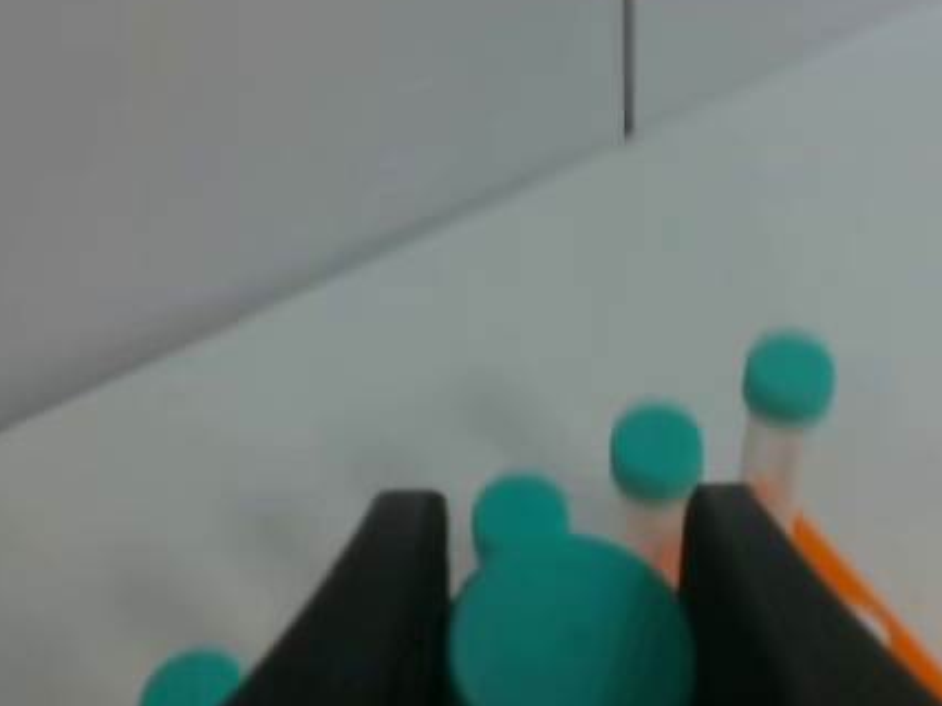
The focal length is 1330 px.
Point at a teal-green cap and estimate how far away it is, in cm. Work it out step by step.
Position in the image: (568, 636)
Endpoints: (448, 658), (693, 658)
Apparent size = 693 − 448 = 245 px
Actual size ≈ 1.9 cm
Depth = focal length × actual size / apparent size = 1330 × 1.9 / 245 = 10.3 cm
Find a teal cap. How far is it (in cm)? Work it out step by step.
Position in the image: (656, 444)
Endpoints: (612, 453), (702, 453)
Apparent size = 702 − 612 = 90 px
Actual size ≈ 1.9 cm
Depth = focal length × actual size / apparent size = 1330 × 1.9 / 90 = 28.1 cm
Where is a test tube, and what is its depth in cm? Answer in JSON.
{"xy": [788, 384], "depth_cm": 30.1}
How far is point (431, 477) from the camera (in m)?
0.429
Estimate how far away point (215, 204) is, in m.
0.446
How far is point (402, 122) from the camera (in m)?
0.472
